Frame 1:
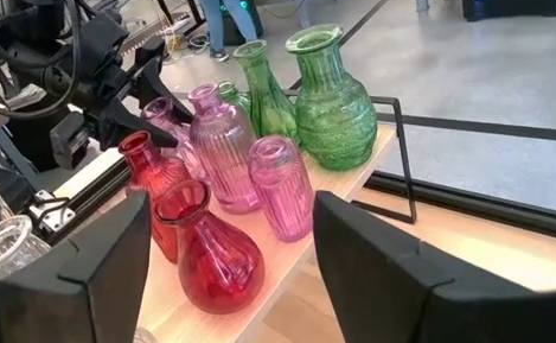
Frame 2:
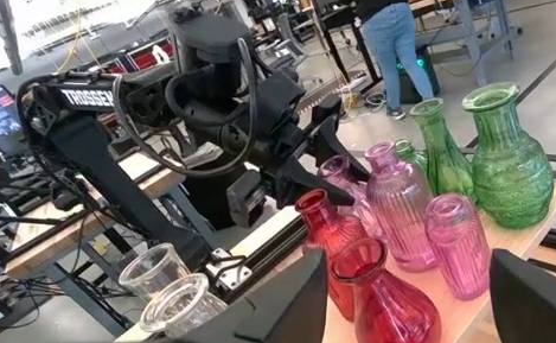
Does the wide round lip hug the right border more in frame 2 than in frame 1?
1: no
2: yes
2
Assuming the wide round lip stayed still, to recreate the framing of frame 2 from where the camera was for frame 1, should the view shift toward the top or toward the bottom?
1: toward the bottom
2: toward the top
2
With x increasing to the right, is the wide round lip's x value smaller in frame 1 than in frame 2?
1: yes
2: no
1
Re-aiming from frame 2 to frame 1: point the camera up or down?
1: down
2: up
1
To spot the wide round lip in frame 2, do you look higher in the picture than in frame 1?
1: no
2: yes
1
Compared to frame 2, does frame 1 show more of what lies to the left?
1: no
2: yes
1
